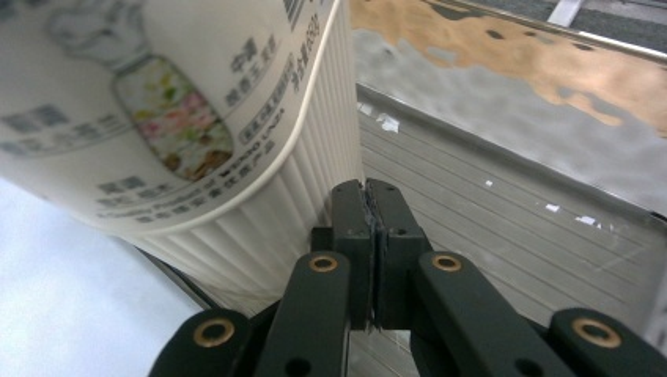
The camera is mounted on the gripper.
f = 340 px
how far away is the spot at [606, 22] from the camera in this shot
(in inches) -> approx. 43.2 in
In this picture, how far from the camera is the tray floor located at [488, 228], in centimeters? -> approx. 17.0 cm
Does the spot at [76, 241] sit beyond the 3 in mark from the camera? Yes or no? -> yes
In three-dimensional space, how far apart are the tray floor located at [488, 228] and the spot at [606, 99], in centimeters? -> approx. 7.3 cm
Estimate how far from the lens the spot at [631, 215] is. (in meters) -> approx. 0.163 m
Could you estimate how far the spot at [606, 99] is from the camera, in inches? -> approx. 5.4 in
